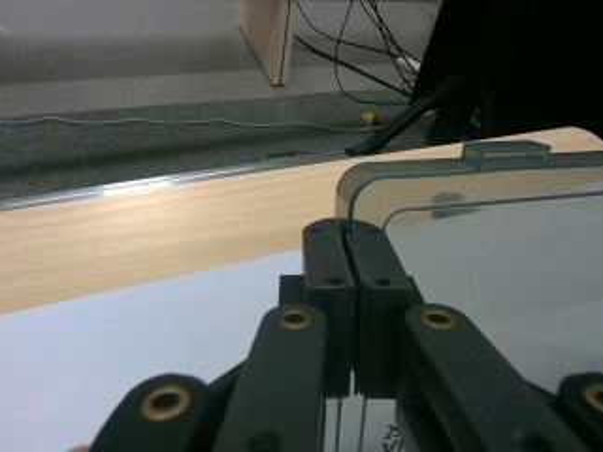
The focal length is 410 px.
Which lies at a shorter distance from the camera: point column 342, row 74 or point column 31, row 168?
point column 31, row 168
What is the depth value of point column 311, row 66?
5.9 feet
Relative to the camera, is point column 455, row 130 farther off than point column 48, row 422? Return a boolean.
true
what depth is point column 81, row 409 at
0.6 feet
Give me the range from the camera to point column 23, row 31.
5.5 feet
